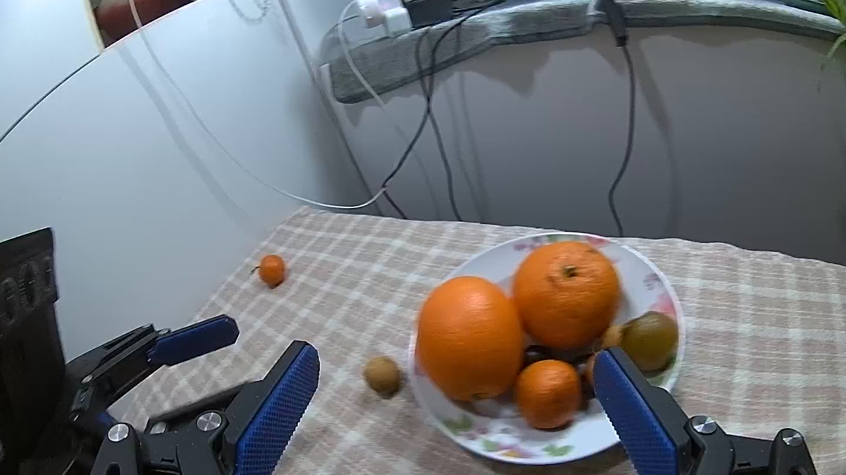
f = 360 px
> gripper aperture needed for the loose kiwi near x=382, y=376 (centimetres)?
I'd estimate 3.1 cm.
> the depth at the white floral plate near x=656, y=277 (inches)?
The camera is 8.5 in from the white floral plate near x=656, y=277.
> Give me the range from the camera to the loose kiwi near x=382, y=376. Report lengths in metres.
It's 0.242 m away.
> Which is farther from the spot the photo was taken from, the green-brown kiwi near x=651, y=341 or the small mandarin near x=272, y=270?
The small mandarin, by depth.
